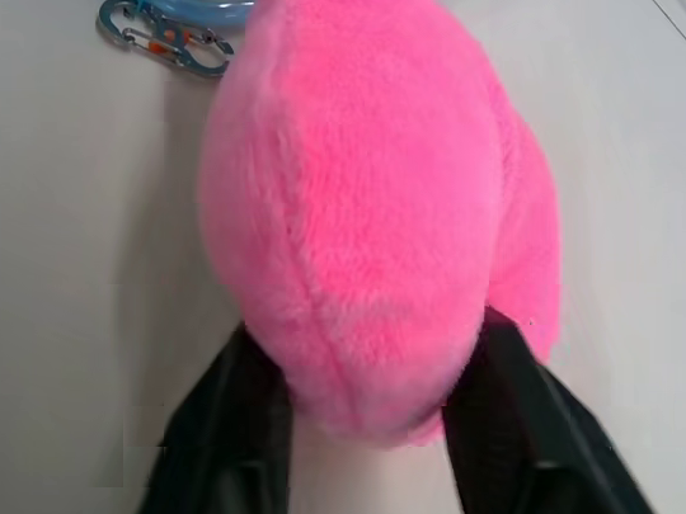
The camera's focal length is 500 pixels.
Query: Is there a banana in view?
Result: No, there is no banana in view.
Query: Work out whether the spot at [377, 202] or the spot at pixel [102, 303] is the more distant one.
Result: the spot at pixel [102, 303]
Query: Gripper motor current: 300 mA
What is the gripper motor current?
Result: The gripper motor current is 300 mA.
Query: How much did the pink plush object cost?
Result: The photo can't tell me what the pink plush object cost.
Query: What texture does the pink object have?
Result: It has a soft, fuzzy, plush texture with a visible seam.
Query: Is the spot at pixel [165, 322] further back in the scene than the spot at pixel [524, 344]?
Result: yep
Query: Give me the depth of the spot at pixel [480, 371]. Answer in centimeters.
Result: approximately 7 cm
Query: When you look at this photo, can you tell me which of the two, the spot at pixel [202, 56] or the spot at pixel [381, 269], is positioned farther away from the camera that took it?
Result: the spot at pixel [202, 56]
